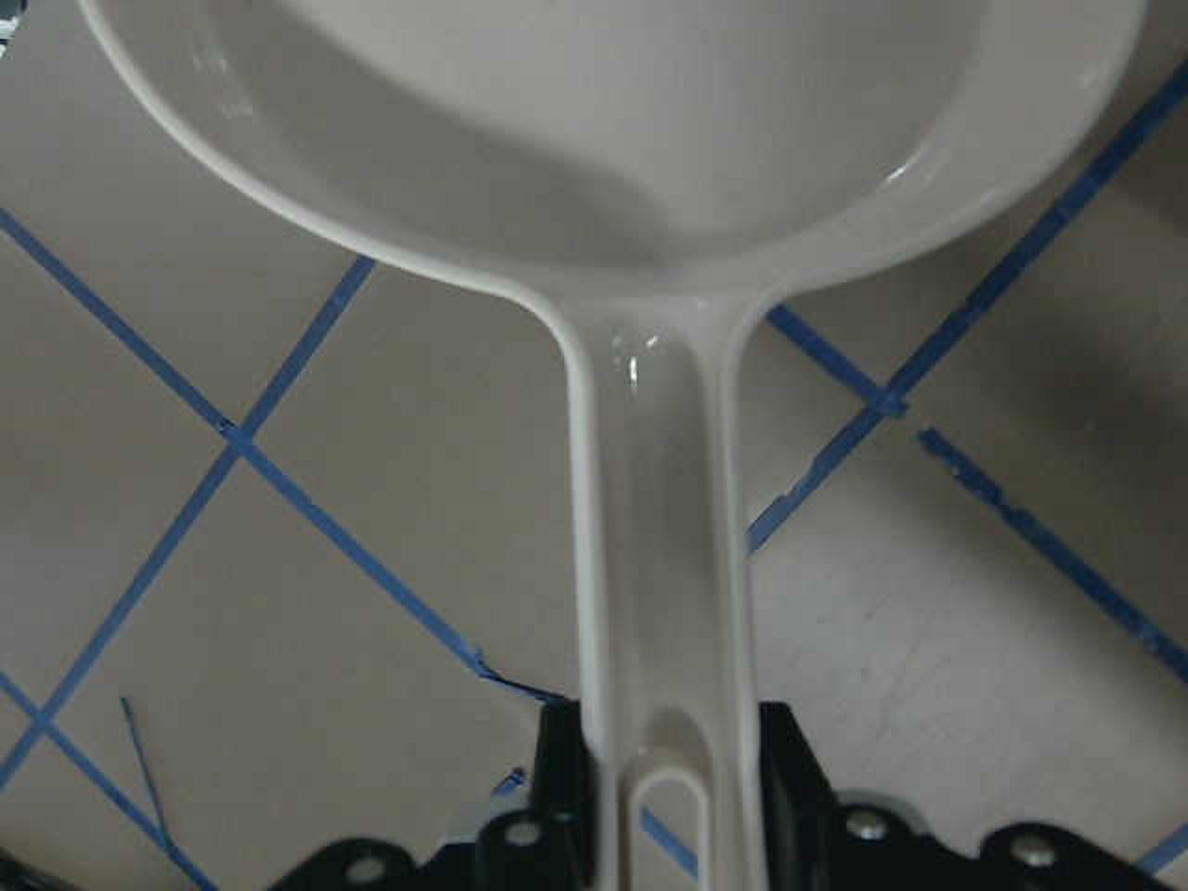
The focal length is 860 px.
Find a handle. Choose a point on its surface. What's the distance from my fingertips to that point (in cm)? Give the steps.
Where the fingertips would meet: at (665, 757), depth ≈ 16.0 cm
Handle: at (671, 710), depth ≈ 14.4 cm
Ahead = object depth - fingertip depth = 14.4 - 16.0 = -1.6 cm
Right of the fingertips ≈ 0.0 cm
Down from the fingertips ≈ -1.4 cm
Straight-line distance = √(ahead² + right² + down²) = √((-1.6)² + 0.0² + (-1.4)²) = 2.1 cm
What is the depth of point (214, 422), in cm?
47.3
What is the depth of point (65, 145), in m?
0.47
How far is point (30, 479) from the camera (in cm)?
50.5
